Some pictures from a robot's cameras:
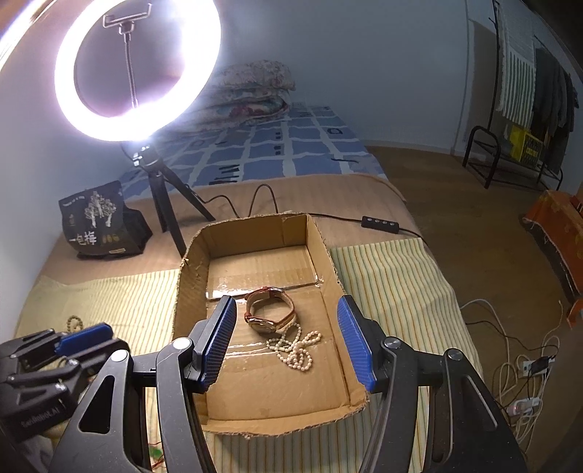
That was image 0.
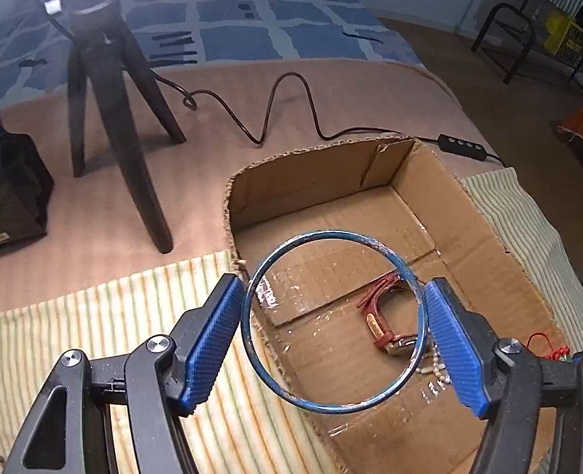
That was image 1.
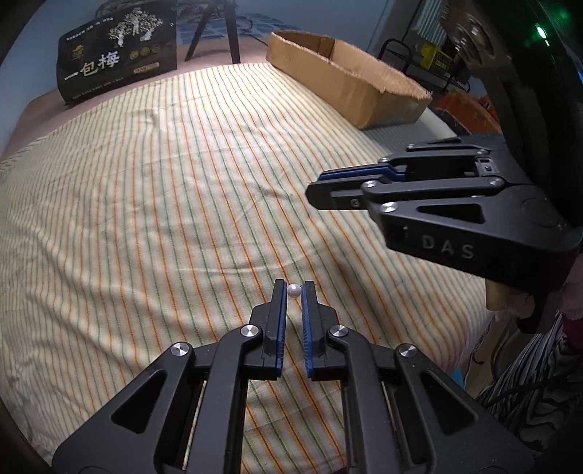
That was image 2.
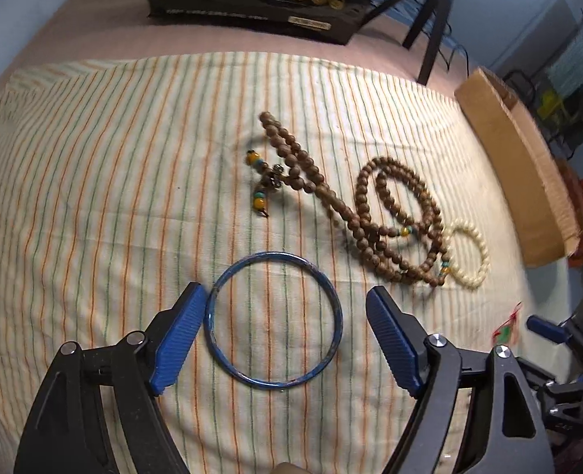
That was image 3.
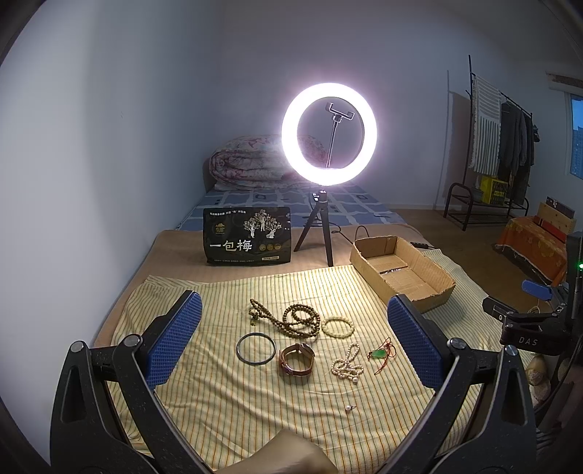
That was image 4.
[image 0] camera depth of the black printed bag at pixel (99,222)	13.0in
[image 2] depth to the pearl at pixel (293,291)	5.1in
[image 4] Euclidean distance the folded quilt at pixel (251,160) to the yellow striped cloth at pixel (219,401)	47.9in
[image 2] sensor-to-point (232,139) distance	7.8in
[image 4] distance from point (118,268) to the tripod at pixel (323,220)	22.3in
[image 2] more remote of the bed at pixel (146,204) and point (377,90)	Point (377,90)
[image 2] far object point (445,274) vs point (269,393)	Point (445,274)
